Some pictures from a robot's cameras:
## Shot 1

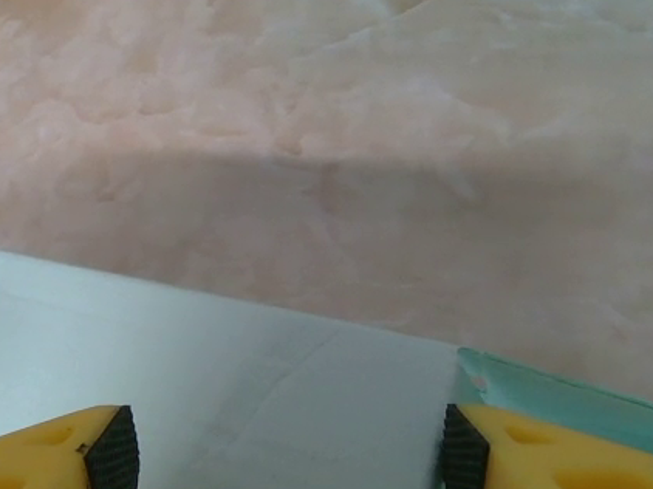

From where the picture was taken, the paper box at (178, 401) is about 111 millimetres away.
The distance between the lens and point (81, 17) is 311 millimetres.
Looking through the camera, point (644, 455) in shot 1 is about 76 millimetres away.
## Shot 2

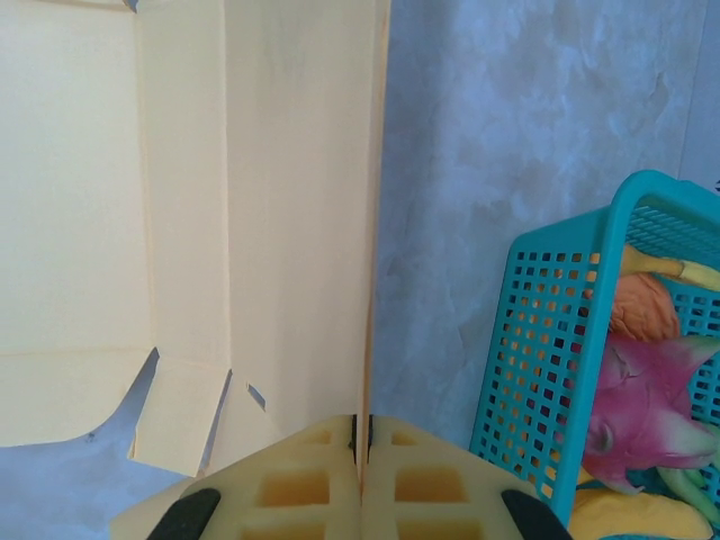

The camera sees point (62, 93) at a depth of 177 millimetres.
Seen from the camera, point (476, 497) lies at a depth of 61 millimetres.
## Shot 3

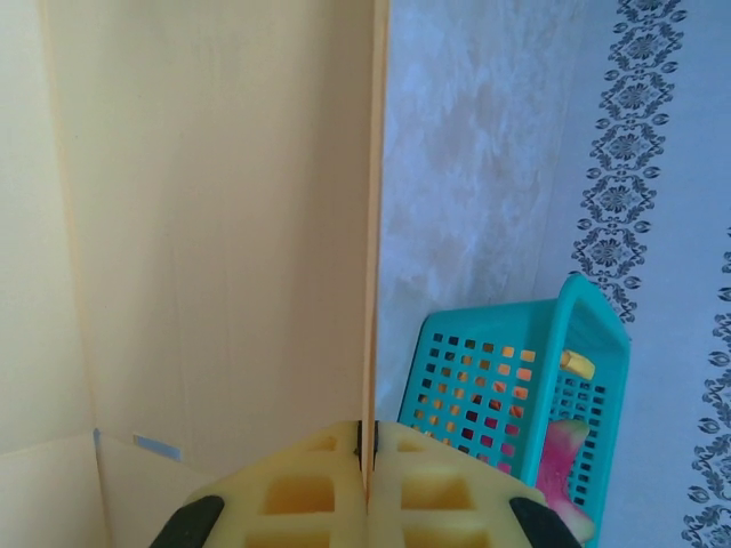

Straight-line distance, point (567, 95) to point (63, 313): 547 millimetres.
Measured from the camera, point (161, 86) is 137 millimetres away.
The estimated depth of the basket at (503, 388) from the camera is 263 millimetres.
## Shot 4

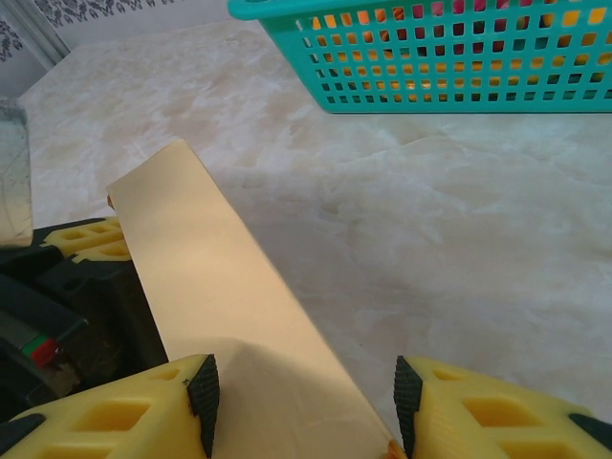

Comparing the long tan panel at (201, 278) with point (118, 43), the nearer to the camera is the long tan panel at (201, 278).
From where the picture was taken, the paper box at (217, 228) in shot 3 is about 138 millimetres away.
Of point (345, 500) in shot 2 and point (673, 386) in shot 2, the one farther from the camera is point (673, 386) in shot 2.
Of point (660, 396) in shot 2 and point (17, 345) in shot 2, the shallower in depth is point (17, 345) in shot 2.
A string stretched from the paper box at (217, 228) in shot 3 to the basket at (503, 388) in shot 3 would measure 195 millimetres.
